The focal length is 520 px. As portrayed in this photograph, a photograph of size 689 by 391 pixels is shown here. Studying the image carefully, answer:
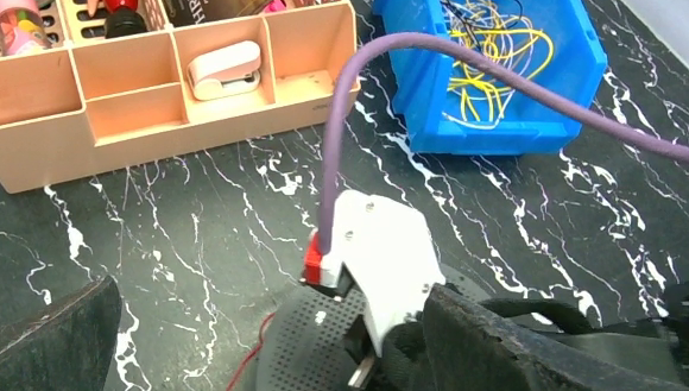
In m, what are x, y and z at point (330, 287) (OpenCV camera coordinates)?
(-0.007, 0.041, 0.230)

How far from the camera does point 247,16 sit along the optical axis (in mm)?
439

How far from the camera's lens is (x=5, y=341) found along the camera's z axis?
0.287 ft

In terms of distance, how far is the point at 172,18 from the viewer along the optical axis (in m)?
0.488

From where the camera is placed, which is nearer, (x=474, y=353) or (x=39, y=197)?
(x=474, y=353)

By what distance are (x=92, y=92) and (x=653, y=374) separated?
42.5 cm

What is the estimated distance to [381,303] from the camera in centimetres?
24.3

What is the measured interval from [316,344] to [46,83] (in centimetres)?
30.0

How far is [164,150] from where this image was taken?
0.442m

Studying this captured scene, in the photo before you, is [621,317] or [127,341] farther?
[621,317]

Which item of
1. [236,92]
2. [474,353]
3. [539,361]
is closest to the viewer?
[539,361]

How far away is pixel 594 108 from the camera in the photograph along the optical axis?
2.021ft

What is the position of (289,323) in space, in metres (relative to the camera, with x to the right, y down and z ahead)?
(-0.039, 0.089, 0.352)

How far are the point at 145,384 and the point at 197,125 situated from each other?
0.215 m

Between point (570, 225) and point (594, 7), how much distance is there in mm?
327

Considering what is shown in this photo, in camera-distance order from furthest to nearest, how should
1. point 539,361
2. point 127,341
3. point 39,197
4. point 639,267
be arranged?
point 639,267 → point 39,197 → point 127,341 → point 539,361

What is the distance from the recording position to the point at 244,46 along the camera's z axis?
17.69 inches

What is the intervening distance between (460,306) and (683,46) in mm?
728

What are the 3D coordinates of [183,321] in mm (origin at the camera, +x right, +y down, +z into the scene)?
(-128, 100, 390)

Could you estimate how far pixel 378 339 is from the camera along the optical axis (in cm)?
24.3

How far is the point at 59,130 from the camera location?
365 millimetres

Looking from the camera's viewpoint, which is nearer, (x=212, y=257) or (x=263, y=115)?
(x=212, y=257)

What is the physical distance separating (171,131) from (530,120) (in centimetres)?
35.9
